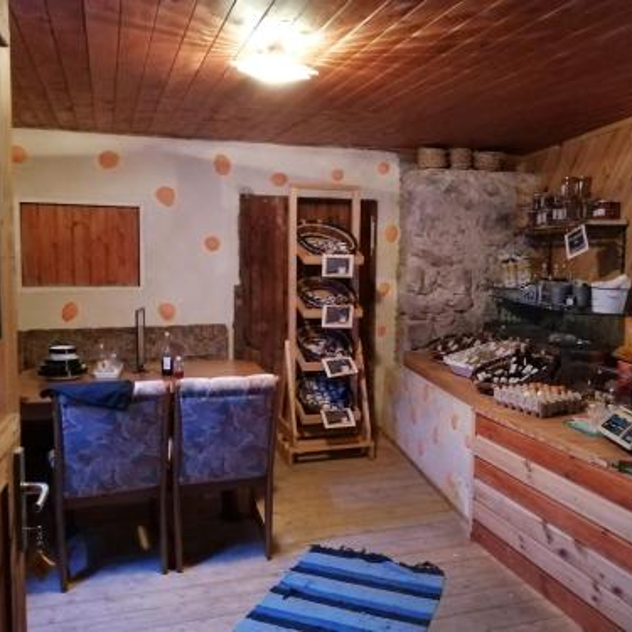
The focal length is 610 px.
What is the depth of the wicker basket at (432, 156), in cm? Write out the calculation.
Opposite edges: (416, 157), (447, 157)
Physical size ≈ 22.6 cm
Size in pixels = 447 - 416 = 31 px
Distance from the camera = focal length × physical size / size in pixels = 610 × 22.6 / 31 = 444.7 cm
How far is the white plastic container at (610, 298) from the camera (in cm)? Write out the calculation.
Opposite edges: (591, 299), (627, 299)
Physical size ≈ 20.1 cm
Size in pixels = 627 - 591 = 36 px
Distance from the camera = focal length × physical size / size in pixels = 610 × 20.1 / 36 = 340.6 cm
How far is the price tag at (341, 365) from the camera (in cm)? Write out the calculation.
Opposite edges: (323, 369), (355, 363)
Physical size ≈ 22.2 cm
Size in pixels = √((355 - 323)² + (369 - 363)²) = 33 px
Distance from the camera = focal length × physical size / size in pixels = 610 × 22.2 / 33 = 410.4 cm
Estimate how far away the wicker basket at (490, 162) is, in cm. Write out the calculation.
Opposite edges: (473, 160), (503, 160)
Physical size ≈ 21.7 cm
Size in pixels = 503 - 473 = 30 px
Distance from the camera = focal length × physical size / size in pixels = 610 × 21.7 / 30 = 441.2 cm
